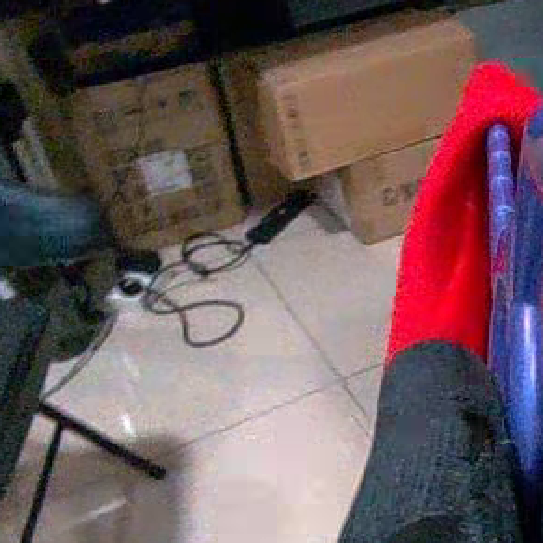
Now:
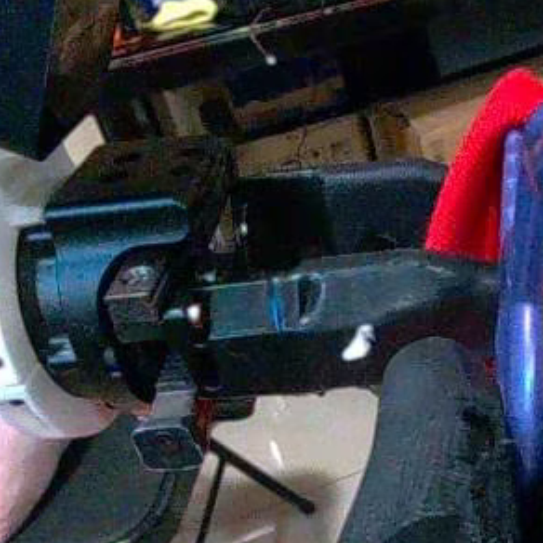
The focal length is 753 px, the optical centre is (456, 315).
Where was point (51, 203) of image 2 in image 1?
moved
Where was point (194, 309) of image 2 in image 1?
moved
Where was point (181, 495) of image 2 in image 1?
[7, 460]
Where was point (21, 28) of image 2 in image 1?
out of view
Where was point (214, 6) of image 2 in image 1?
out of view
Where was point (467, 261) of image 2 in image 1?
moved
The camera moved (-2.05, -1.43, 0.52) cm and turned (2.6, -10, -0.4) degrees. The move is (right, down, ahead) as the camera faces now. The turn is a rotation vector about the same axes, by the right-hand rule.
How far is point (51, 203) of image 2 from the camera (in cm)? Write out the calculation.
Same point in image 1: it moved, so can't triangulate
Estimated depth ≈ 13.9 cm
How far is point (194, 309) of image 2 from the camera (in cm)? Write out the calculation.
Same point in image 1: it moved, so can't triangulate
Estimated depth ≈ 14.0 cm
